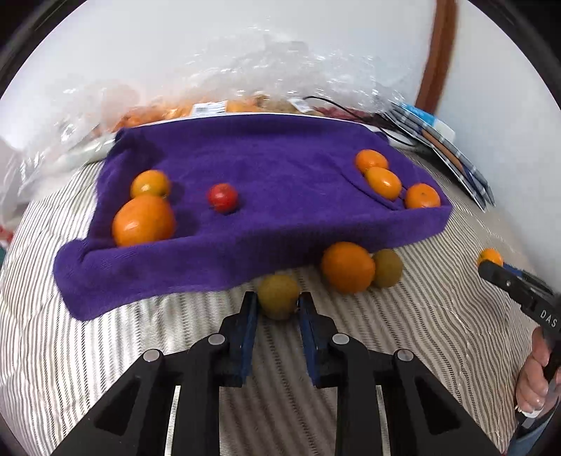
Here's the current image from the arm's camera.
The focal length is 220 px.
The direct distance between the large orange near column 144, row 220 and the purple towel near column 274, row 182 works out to 12.6cm.
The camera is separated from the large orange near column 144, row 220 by 11.1cm.
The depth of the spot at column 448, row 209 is 17.2cm.
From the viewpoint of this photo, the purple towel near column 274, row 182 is 20.1cm away.
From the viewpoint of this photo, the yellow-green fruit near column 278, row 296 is 11.4cm away.
